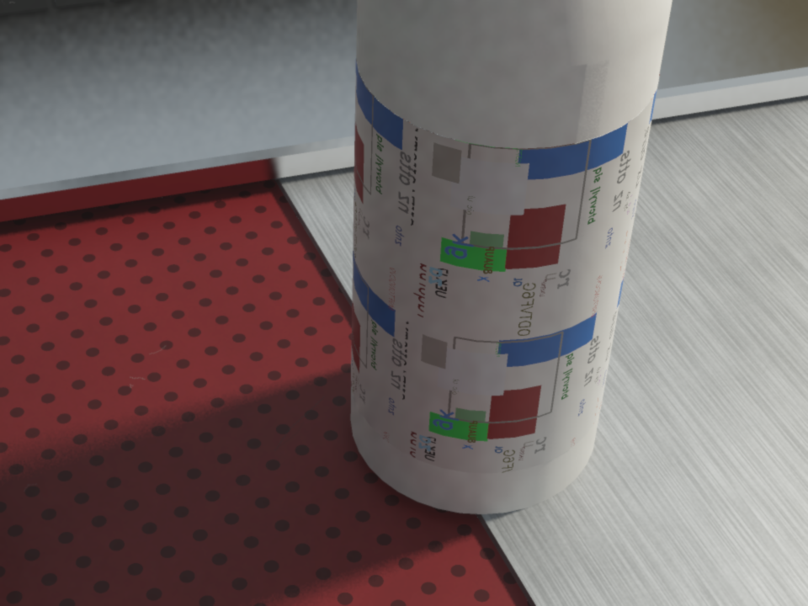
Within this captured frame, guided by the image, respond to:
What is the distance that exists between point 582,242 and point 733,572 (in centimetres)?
9.6

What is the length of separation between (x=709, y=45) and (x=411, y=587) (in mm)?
237

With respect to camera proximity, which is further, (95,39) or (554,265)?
(95,39)

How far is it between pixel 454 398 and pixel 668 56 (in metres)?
0.203

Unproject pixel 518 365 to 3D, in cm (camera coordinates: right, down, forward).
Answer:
(2.5, 1.4, 33.2)

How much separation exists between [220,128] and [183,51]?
0.147 feet

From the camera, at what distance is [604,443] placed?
1.258 ft

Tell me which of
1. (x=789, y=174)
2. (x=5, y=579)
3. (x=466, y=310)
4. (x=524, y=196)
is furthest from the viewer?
(x=789, y=174)

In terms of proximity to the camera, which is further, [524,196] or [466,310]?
[466,310]

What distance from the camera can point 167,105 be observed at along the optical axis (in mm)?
467

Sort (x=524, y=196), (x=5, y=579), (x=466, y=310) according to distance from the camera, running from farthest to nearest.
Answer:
(x=5, y=579)
(x=466, y=310)
(x=524, y=196)

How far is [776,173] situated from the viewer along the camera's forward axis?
471mm

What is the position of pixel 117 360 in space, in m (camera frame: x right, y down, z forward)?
(-0.077, 0.015, 0.404)

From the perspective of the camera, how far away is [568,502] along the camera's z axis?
36.9 cm

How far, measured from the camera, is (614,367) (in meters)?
0.404

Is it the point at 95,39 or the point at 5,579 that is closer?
the point at 5,579

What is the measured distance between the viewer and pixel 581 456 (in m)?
0.370

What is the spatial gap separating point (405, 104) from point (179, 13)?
9.14 inches

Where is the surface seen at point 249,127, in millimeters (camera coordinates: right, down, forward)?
(-47, -54, 460)

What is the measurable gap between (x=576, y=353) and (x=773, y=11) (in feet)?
0.764

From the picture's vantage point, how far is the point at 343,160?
1.512 feet

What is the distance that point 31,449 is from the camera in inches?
14.93

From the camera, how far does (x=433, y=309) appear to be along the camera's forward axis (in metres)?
0.324
